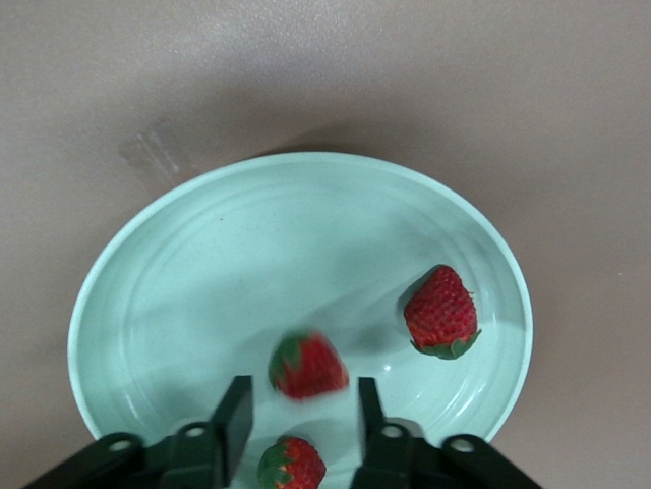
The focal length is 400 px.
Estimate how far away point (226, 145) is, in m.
0.16
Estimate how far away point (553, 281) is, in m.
0.20
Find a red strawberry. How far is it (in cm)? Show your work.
Pixel: (439, 313)
Endpoints: (415, 292), (473, 341)
Apparent size = √((473 − 415)² + (341 − 292)²) = 76 px
True size ≈ 3.3 cm
Depth = focal length × true size ÷ apparent size = 400 × 3.3 ÷ 76 = 17.4 cm
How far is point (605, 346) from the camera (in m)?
0.21
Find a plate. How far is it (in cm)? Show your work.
Pixel: (265, 247)
Endpoints: (72, 317), (531, 323)
Apparent size = √((531 − 72)² + (323 − 317)²) = 459 px
True size ≈ 18.9 cm
Depth = focal length × true size ÷ apparent size = 400 × 18.9 ÷ 459 = 16.5 cm
